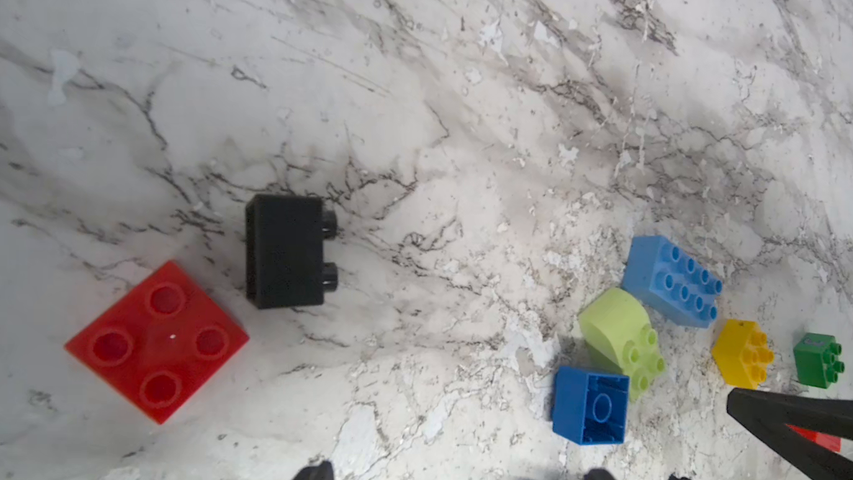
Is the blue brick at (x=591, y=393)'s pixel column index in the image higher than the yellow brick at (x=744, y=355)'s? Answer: no
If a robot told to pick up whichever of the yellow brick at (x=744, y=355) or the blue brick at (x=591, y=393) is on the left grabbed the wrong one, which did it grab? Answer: the yellow brick
